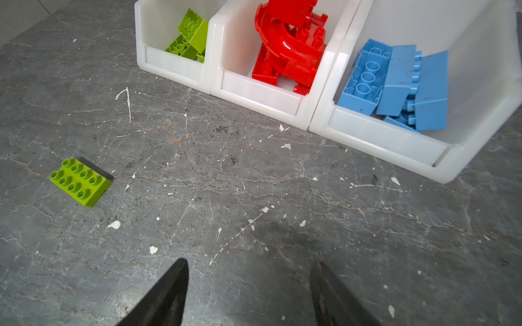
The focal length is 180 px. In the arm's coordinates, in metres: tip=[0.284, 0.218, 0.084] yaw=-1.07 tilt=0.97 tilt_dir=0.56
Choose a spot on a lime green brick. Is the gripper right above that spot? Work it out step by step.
Lime green brick: at (75, 178)
Where the gripper would land: (256, 267)
Offset right in the picture ~ -0.201 m
Offset up in the picture ~ 0.083 m
Picture right, in the arm's axes = (cos(yaw), sin(yaw)) = (cos(-1.07), sin(-1.07)) = (0.480, -0.877)
Picture up, in the arm's axes = (-sin(yaw), cos(yaw)) = (0.877, 0.480)
Move = offset right * picture right + offset up * picture up = -0.201 * (0.480, -0.877) + 0.083 * (0.877, 0.480) = (-0.024, 0.216) m
Goal = tip + move = (0.284, 0.218) + (-0.024, 0.216) = (0.260, 0.434) m
Length of the move = sqrt((-0.024)**2 + 0.216**2) = 0.217 m
Lined up (within 0.02 m)? 0.217 >= 0.02, so no
